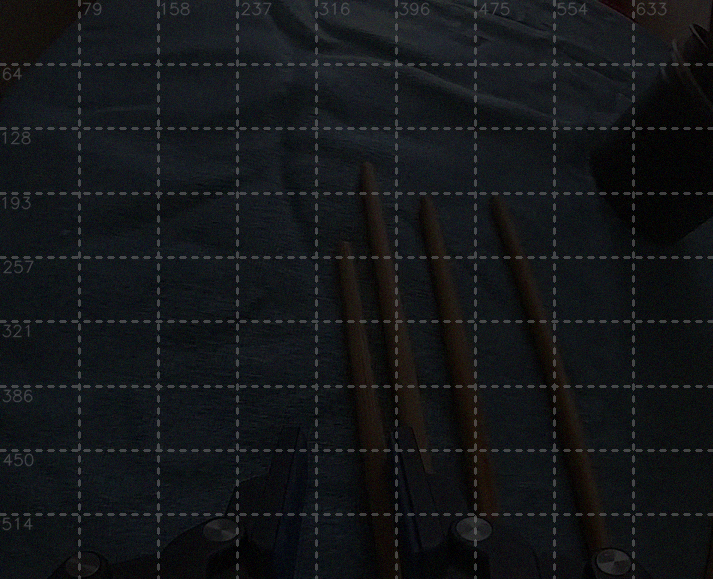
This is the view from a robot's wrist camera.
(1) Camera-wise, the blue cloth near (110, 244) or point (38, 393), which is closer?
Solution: point (38, 393)
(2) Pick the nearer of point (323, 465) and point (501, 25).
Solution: point (323, 465)
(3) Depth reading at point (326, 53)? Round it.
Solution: 0.21m
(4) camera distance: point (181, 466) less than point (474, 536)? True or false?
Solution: false
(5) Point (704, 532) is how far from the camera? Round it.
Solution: 0.14m
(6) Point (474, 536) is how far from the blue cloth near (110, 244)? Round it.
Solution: 0.14m
